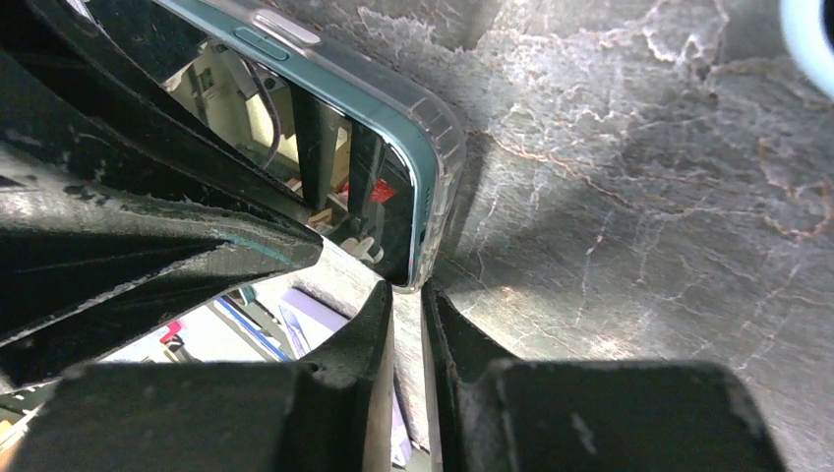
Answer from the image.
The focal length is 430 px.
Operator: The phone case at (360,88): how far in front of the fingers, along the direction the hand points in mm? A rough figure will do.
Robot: 6 millimeters.
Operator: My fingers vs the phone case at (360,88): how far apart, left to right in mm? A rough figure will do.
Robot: Left: 11 millimeters.
